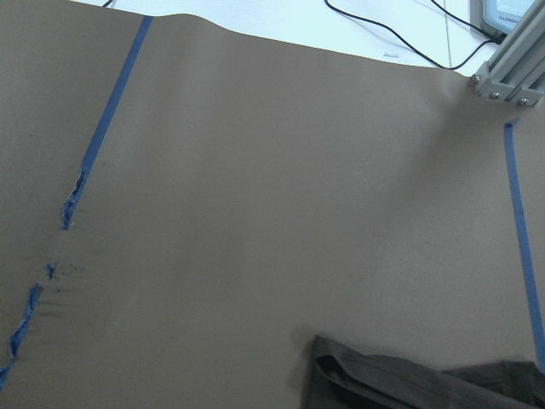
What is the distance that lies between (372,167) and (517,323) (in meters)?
0.181

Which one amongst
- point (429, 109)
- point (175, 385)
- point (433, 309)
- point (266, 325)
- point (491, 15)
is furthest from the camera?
point (491, 15)

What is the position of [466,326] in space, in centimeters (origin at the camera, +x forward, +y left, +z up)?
(32.3, -15.8, -9.8)

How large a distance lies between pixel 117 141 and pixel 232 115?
0.109 metres

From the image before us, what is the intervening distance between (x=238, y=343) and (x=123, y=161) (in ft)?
0.611

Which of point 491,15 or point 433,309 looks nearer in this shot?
point 433,309

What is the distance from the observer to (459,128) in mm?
416

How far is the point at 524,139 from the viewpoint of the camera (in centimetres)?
42.0

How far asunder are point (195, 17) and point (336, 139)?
213mm

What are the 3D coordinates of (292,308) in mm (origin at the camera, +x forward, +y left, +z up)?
(313, -15, -80)

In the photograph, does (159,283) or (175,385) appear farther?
(159,283)

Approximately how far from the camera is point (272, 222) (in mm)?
343

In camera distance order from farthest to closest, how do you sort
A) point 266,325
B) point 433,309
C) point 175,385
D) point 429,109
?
point 429,109 → point 433,309 → point 266,325 → point 175,385

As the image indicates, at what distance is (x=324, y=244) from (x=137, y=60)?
0.869ft

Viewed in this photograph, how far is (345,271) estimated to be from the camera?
1.088 feet

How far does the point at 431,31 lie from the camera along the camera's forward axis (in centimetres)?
63.1

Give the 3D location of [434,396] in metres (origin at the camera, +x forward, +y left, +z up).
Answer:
(0.295, -0.121, -0.142)

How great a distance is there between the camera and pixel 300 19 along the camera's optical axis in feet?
1.980

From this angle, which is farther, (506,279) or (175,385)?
(506,279)

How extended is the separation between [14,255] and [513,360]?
40.1 centimetres

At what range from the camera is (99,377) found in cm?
27.5

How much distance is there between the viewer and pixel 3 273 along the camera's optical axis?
0.975 feet

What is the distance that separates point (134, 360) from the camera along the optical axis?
0.283 metres
